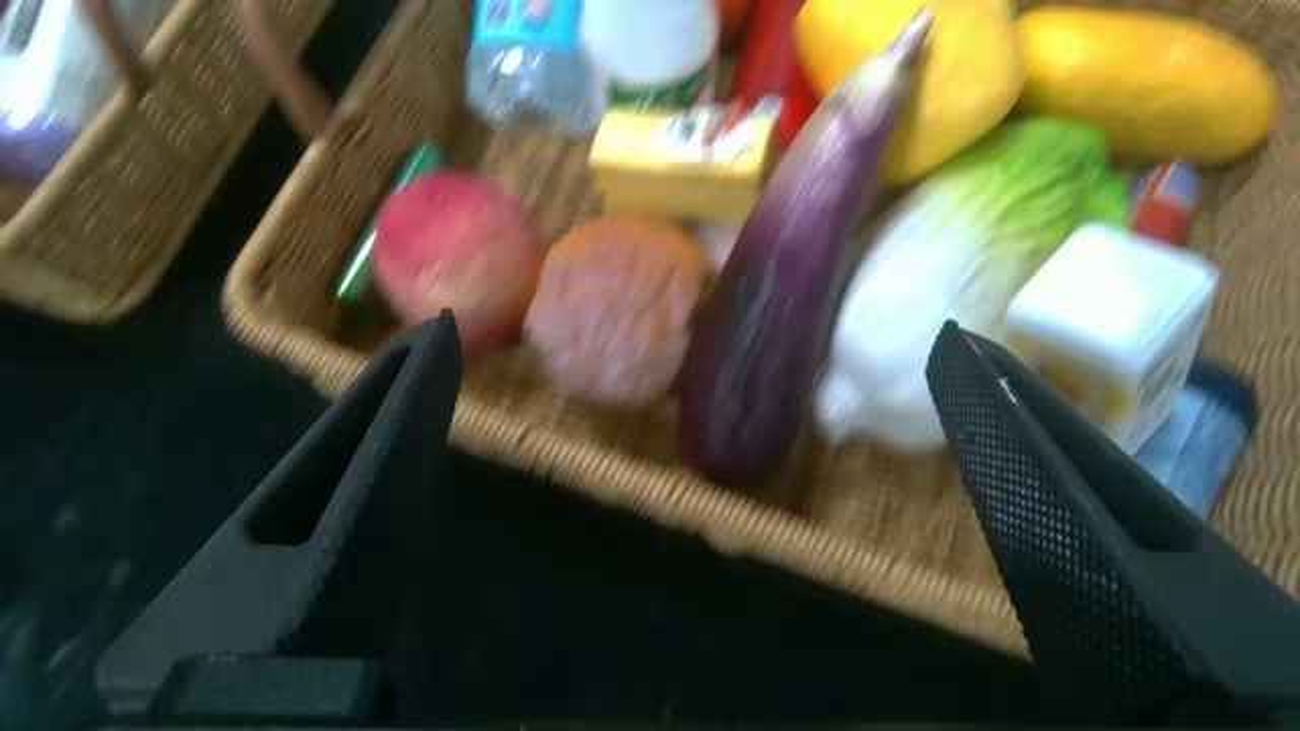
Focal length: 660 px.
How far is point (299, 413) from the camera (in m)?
0.30
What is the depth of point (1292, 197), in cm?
27.8
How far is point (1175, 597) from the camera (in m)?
0.07
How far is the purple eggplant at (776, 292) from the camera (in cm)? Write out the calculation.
Physical size ~ 14.9 cm
Endpoints: (715, 477), (849, 75)
Size in the image = sqrt((849 - 715)**2 + (477 - 75)**2) = 424 px
Distance from the camera = focal length * physical size / size in the image = 660 * 14.9 / 424 = 23.2 cm
